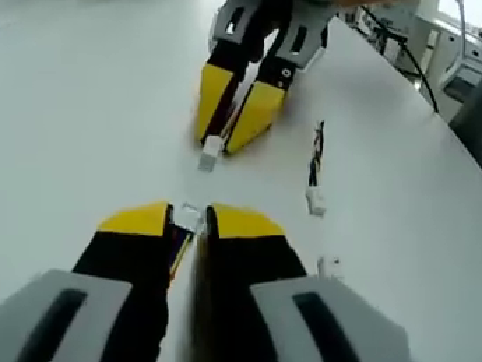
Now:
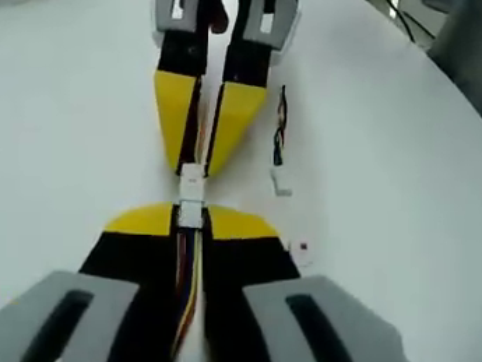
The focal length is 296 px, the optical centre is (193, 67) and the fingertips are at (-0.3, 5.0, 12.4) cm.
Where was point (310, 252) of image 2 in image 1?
[340, 266]
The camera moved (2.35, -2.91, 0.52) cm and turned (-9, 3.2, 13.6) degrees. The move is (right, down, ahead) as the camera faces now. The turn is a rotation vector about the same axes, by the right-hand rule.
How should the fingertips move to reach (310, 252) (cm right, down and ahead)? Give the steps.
In image 1: (340, 266)
Lens distortion: noticeable, but triangulation still works here
With the camera's turn undone = (340, 266) rotated by (9, -3.2, -13.6) degrees = (343, 168)
Shift in y = 168 - 252 = -84 px
Pixels from centre = 168 - 67 = 101 px
Depth = (focal length * move down - pixels from centre * move ahead) / shift = (296 * (-2.91) - 101 * 0.52) / (-84) = (-861.36 - 52.52) / (-84) = -913.88 / (-84) = 10.9 cm
Right of the camera: about 5.4 cm
Down from the camera: about 8.5 cm
From the fingertips = (right, down, depth) - fingertips = (5.4, 8.5, 10.9) - (-0.3, 5.0, 12.4) = (5.7, 3.5, -1.5) cm
Would closing now pinch that exact spot? no
